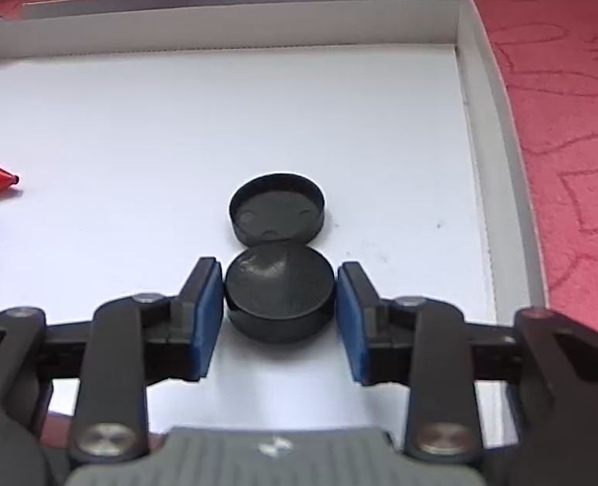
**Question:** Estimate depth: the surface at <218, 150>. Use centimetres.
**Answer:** 23.8 cm

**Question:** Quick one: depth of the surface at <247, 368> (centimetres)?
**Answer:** 16.5 cm

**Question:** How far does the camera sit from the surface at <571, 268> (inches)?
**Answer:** 7.2 in

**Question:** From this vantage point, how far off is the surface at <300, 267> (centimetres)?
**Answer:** 16.1 cm

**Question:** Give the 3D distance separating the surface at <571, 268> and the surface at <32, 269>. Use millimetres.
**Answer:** 191 mm

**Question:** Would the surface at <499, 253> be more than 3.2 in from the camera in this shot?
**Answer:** Yes

